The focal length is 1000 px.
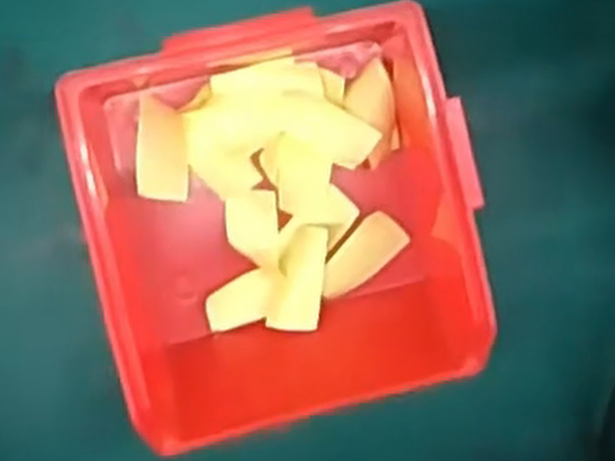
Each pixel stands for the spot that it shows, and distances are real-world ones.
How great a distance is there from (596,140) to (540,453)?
131 mm

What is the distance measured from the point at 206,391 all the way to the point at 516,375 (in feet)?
0.42

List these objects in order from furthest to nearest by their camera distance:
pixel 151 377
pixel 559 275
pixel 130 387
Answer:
pixel 559 275 > pixel 151 377 > pixel 130 387

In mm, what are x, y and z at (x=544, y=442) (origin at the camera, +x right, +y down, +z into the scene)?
(98, 87, 411)

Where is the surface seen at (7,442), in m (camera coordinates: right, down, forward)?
(-0.113, 0.080, 0.391)

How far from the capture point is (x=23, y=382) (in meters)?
0.40

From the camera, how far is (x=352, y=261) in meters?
0.39

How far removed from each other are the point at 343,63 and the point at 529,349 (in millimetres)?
141

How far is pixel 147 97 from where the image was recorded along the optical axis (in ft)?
1.25

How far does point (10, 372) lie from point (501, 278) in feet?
0.65

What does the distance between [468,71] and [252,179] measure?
101mm

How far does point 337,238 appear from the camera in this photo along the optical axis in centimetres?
38.4

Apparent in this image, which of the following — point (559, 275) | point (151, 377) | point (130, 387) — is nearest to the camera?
point (130, 387)

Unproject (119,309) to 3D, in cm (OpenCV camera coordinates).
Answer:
(-6.0, 2.5, 32.9)

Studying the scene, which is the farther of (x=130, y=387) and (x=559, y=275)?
(x=559, y=275)

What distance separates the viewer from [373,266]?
0.39 m

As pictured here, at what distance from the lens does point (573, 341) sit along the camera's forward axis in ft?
1.34

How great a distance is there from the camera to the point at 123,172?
378 mm

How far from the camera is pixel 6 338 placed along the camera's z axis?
1.293ft

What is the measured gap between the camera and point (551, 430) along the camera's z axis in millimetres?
410

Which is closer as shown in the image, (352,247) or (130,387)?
(130,387)

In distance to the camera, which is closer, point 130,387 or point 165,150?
point 130,387

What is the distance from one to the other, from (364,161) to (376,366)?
0.262ft
